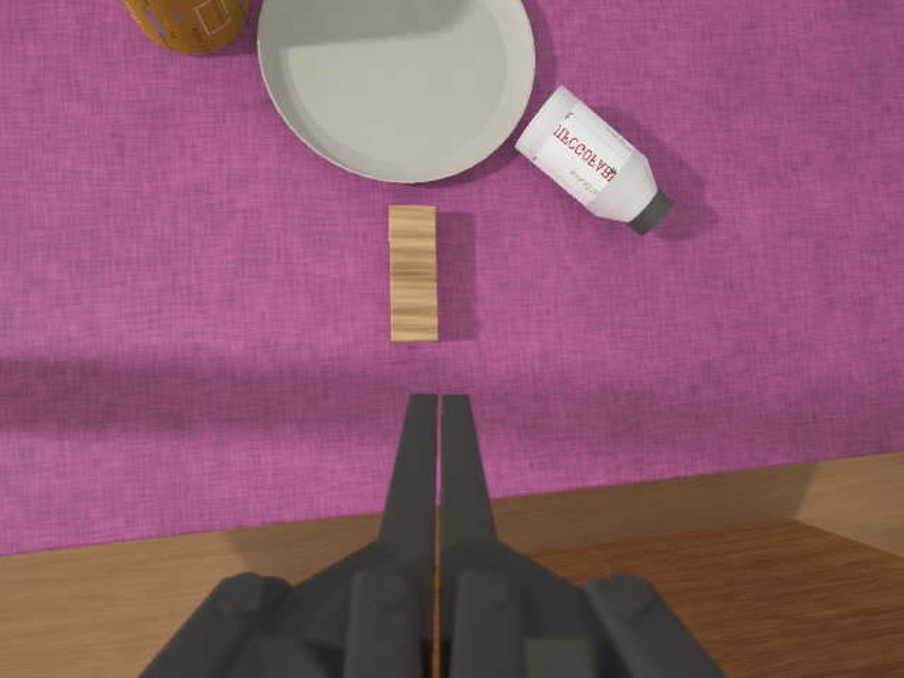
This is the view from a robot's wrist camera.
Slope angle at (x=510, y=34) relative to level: 22°
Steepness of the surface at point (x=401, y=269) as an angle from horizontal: 0°
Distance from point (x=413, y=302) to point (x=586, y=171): 13.7 centimetres
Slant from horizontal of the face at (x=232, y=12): 90°
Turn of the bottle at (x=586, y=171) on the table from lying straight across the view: 39°
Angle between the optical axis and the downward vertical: 9°
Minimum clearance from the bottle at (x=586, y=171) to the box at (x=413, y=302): 6.8 centimetres
